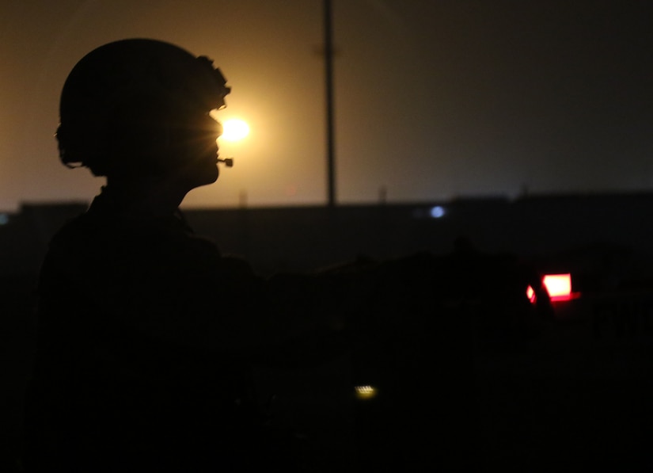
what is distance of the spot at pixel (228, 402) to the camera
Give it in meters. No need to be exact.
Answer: 1.88 meters.
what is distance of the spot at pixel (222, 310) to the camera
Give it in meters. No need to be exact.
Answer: 1.78 meters.
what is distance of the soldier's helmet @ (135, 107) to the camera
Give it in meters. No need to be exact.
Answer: 1.91 meters.
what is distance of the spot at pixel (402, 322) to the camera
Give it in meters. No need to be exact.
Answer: 1.91 meters.
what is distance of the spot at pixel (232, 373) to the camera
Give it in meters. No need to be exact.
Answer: 1.89 meters.
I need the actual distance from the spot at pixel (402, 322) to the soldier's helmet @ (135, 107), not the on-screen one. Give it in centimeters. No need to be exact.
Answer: 56 centimeters.
